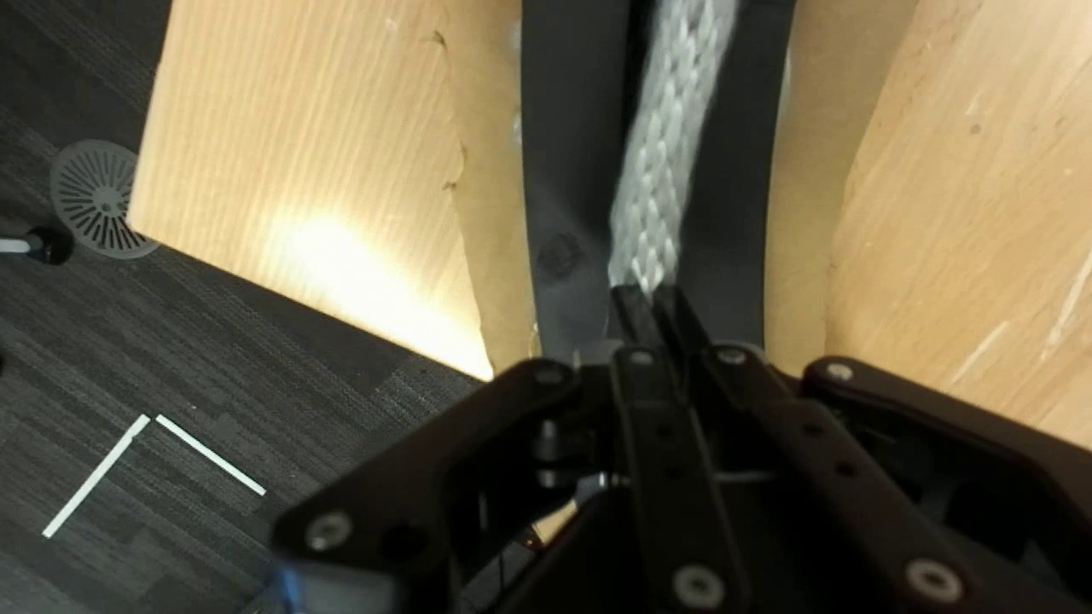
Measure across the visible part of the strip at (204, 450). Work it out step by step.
Actual size ≈ 27.8 cm
Opposite edges: (157, 416), (263, 493)
Size in pixels = √((263 − 157)² + (493 − 416)²) = 131 px
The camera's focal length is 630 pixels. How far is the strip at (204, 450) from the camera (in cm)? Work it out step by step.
Distance from the camera = focal length × actual size / size in pixels = 630 × 27.8 / 131 = 133.7 cm
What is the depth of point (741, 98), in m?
0.15
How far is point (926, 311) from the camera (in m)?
0.25
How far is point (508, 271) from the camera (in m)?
0.19
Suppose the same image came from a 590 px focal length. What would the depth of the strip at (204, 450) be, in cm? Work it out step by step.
Distance from the camera = focal length × actual size / size in pixels = 590 × 27.8 / 131 = 125.2 cm
